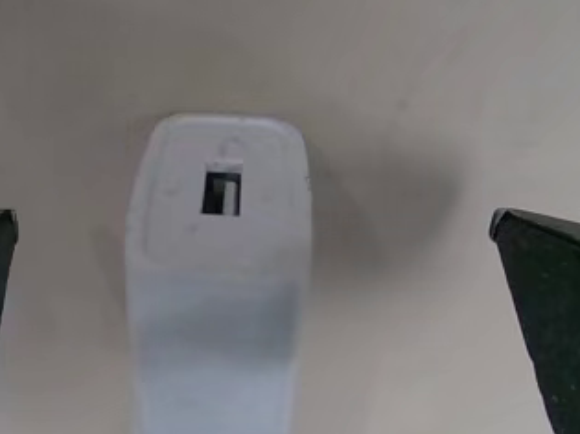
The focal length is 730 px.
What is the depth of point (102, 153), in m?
0.108
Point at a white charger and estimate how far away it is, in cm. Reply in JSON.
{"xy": [218, 322], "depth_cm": 8.9}
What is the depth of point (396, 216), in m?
0.111
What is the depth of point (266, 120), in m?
0.100
